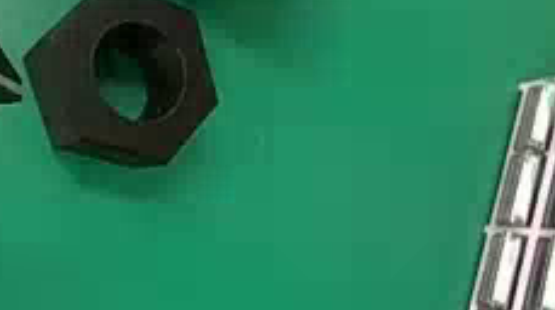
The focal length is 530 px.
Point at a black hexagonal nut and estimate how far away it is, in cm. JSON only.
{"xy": [71, 115], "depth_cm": 25.2}
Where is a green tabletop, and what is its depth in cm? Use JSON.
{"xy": [277, 296], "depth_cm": 38.7}
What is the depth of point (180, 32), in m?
0.280
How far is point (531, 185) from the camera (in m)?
0.499
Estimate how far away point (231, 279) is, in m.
0.363
